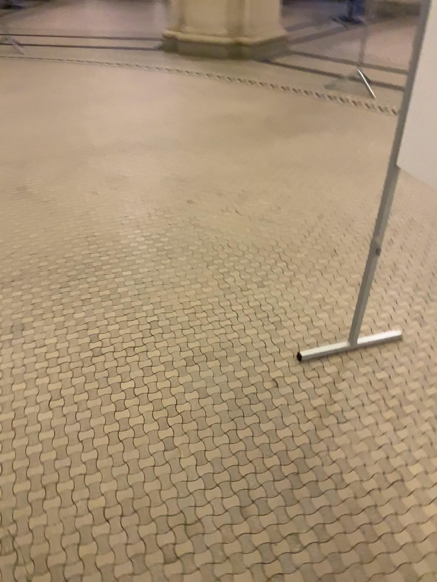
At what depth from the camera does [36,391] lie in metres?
1.67

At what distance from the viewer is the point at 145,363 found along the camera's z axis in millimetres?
1764

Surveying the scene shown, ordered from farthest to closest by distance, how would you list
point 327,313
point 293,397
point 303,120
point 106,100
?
point 106,100
point 303,120
point 327,313
point 293,397

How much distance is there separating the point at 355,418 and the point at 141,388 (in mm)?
721

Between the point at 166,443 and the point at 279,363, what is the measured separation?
51 cm

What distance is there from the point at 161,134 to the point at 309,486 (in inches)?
115

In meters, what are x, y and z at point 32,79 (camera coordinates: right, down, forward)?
(-1.89, -2.10, 4.93)

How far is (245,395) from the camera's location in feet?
5.39

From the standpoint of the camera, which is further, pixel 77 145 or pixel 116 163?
pixel 77 145

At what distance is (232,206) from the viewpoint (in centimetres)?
272

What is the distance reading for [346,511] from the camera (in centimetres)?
132

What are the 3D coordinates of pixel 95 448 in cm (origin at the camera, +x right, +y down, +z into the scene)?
(-37, 50, 148)

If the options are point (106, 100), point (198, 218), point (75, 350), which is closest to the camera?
point (75, 350)

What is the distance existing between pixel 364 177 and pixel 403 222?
0.56 metres

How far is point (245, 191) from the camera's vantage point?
287 cm

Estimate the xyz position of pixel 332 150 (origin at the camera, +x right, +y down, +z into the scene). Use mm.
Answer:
(807, -948, 3395)

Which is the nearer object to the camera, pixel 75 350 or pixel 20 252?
pixel 75 350

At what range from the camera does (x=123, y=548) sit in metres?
1.25

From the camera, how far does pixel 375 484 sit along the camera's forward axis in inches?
54.3

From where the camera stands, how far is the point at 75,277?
2.19 m

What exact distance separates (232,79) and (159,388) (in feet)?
13.3

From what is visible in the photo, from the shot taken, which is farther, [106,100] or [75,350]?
[106,100]

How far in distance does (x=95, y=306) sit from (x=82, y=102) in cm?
295
